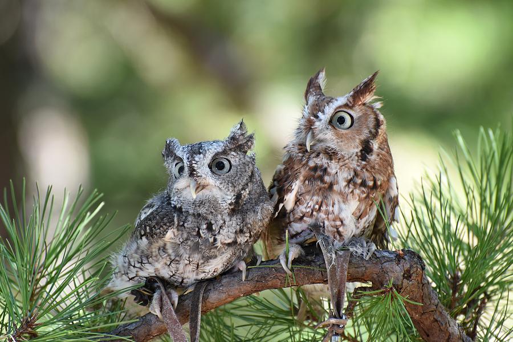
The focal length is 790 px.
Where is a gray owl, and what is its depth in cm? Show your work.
Position in the image: (198, 216)
Endpoints: (121, 288), (253, 134)
Apparent size = √((253 − 121)² + (288 − 134)²) = 203 px
Physical size ≈ 17.0 cm
Depth = focal length × physical size / apparent size = 790 × 17.0 / 203 = 66.2 cm
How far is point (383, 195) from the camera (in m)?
0.697
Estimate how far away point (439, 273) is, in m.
0.664
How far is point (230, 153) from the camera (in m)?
0.681
